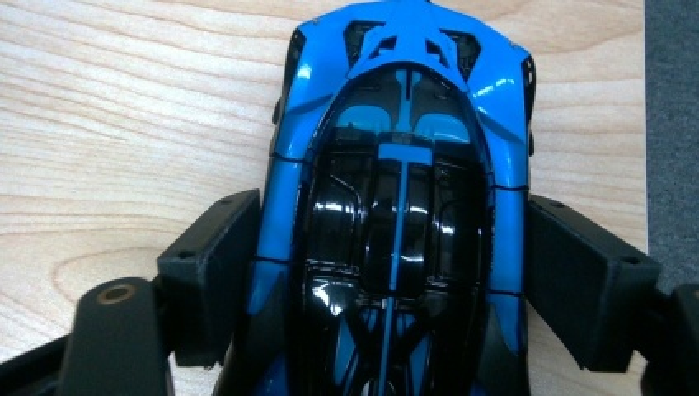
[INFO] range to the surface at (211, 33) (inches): 5
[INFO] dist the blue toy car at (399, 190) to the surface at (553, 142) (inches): 3
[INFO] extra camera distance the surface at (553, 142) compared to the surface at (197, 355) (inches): 2
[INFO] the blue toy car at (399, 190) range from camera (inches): 3
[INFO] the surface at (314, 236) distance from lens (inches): 3
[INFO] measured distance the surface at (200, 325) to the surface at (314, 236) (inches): 1
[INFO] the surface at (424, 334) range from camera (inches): 3
